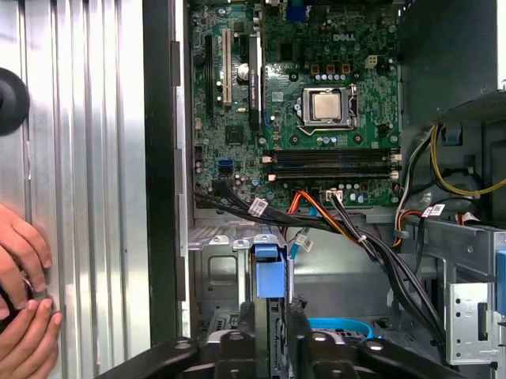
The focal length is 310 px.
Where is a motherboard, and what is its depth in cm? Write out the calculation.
Pixel: (296, 110)
Opposite edges: (193, 106), (397, 104)
Span in the image = sqrt((397 - 193)^2 + (106 - 104)^2) = 204 px
Actual span: about 24.4 cm
Depth = focal length * actual span / span in the image = 310 * 24.4 / 204 = 37.1 cm
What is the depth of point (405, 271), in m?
0.30
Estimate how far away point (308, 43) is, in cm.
37.2
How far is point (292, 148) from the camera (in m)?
0.37
